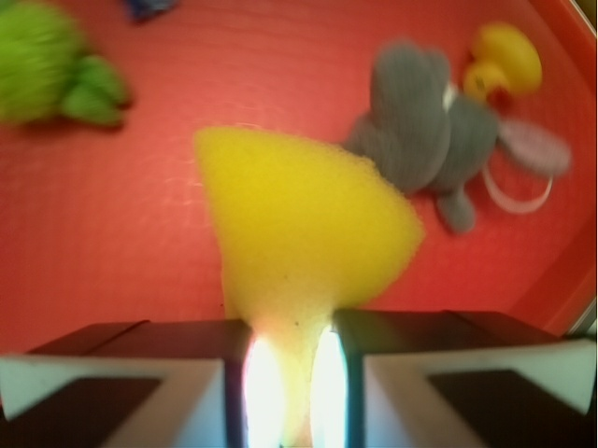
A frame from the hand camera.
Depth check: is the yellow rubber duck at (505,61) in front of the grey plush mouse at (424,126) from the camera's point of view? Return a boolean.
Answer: false
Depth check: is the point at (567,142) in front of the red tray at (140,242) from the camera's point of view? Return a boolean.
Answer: false
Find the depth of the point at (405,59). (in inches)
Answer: 3.0 in
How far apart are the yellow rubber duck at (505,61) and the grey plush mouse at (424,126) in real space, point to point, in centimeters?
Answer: 7.1 cm
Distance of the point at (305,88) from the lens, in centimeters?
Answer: 12.8 cm
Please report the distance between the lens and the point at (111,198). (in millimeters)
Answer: 120 mm
